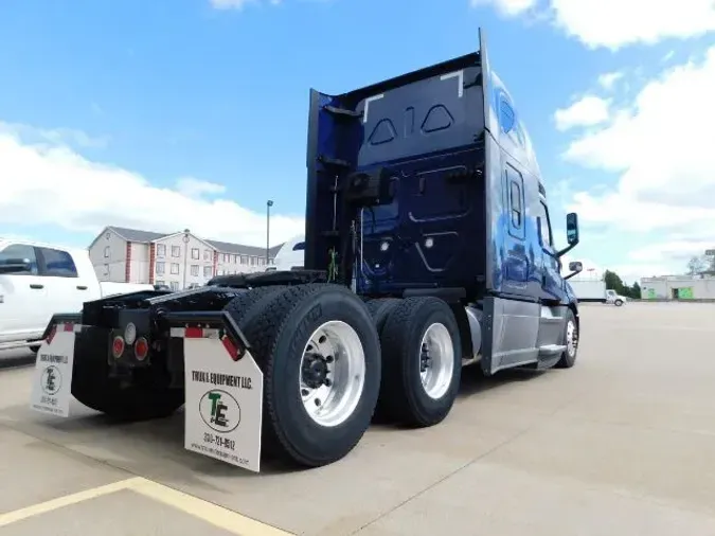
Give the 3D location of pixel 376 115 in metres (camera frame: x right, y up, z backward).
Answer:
(0.23, 1.84, -6.71)

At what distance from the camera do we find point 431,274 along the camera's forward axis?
621 centimetres

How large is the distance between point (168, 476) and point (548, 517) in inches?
85.2

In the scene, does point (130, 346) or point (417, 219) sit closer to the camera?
point (130, 346)

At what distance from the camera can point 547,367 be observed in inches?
311

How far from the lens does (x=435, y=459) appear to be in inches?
147

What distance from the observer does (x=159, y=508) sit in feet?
9.24

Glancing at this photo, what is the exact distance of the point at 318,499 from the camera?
2.96m

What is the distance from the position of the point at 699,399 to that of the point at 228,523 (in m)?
5.61

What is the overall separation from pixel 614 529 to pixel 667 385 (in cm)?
528

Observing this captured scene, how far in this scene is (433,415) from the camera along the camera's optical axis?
15.3ft

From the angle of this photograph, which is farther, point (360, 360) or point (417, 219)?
point (417, 219)

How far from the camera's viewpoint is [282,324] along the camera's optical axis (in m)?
3.22

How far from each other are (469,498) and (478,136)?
4052mm

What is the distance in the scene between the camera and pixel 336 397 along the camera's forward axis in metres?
3.78

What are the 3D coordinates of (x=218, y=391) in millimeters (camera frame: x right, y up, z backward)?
(-796, -708, -3182)

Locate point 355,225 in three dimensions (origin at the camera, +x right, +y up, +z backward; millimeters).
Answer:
(-25, 516, -6664)

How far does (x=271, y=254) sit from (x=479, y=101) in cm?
6437

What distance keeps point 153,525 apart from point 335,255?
14.1 ft

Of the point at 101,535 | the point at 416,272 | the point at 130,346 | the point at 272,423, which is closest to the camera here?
the point at 101,535

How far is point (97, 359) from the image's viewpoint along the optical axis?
414cm

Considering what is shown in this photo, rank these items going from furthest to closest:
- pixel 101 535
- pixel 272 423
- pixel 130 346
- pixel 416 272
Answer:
pixel 416 272
pixel 130 346
pixel 272 423
pixel 101 535
